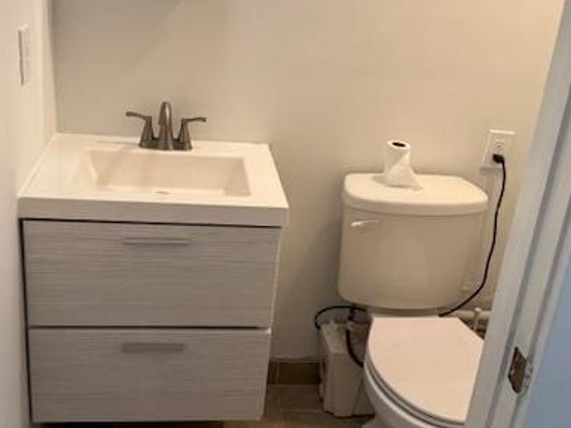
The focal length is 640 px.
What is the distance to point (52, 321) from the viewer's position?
4.87 ft

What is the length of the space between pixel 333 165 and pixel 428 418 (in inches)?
31.7

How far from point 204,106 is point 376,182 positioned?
21.5 inches

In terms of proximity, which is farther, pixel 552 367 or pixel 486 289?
pixel 486 289

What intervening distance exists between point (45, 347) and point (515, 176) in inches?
57.8

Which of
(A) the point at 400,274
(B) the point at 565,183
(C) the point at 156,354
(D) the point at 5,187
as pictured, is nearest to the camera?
(B) the point at 565,183

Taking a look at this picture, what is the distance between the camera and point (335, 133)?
6.25 ft

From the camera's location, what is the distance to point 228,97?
1.82 meters

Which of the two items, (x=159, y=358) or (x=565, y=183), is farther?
(x=159, y=358)

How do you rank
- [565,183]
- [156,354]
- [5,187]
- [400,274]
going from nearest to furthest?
[565,183], [5,187], [156,354], [400,274]

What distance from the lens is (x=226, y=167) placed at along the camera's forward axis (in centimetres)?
178

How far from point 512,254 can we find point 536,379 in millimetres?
140

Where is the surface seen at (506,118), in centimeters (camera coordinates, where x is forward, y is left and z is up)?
(195, -67, 29)

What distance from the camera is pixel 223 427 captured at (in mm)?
1955

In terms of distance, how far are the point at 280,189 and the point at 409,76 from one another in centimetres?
59

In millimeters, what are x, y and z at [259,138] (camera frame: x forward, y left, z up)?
(1879, 77, 222)

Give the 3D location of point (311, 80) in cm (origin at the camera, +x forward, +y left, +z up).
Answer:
(184, -7, 38)

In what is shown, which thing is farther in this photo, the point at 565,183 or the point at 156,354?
the point at 156,354

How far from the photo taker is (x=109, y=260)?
1.45 m

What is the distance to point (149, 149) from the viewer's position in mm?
1755

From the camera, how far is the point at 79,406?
157cm

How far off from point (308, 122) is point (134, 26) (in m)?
0.56

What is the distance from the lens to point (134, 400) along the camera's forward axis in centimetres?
159
